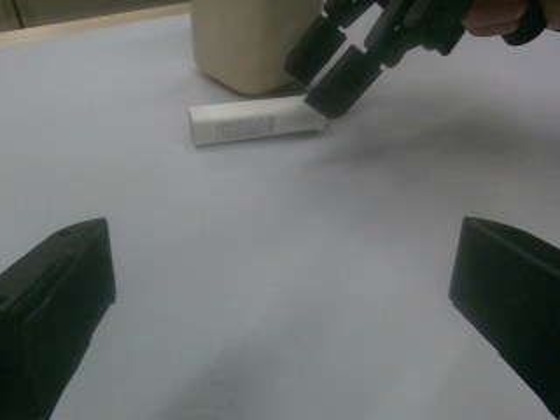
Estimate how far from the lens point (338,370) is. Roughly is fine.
15 cm
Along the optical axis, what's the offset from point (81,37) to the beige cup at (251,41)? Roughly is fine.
-9 cm
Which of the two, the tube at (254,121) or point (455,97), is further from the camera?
point (455,97)
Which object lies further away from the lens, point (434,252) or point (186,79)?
point (186,79)
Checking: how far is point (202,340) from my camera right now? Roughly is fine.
15 cm
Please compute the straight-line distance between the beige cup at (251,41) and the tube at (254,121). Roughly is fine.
6 cm
